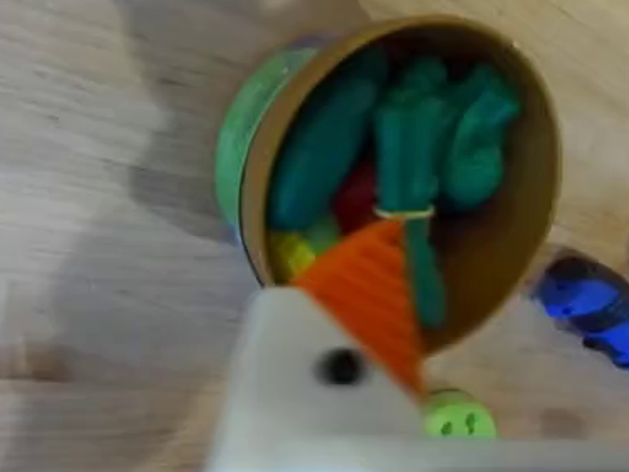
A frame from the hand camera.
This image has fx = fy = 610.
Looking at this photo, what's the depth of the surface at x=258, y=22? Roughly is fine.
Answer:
approximately 28 cm
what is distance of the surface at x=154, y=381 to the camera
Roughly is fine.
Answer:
approximately 32 cm
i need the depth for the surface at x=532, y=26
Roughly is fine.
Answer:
approximately 35 cm
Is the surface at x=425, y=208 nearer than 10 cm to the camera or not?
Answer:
no
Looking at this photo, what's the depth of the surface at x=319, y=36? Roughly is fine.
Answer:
approximately 30 cm
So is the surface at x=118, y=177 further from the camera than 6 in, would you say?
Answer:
yes
